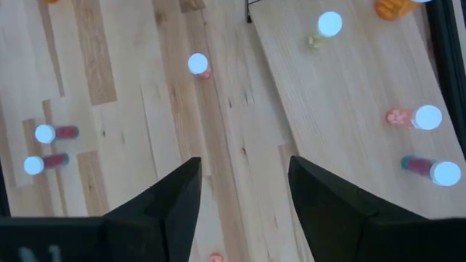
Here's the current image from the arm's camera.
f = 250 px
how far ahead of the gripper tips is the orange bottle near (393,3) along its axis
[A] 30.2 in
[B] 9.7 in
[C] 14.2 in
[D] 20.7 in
[B]
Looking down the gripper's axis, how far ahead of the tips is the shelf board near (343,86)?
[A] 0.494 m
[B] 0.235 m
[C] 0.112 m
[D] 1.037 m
[B]
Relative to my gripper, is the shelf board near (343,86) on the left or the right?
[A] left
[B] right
[B]
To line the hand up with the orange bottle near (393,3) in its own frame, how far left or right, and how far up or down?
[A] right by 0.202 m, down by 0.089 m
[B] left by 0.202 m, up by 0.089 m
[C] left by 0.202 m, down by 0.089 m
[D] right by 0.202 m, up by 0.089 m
[D]
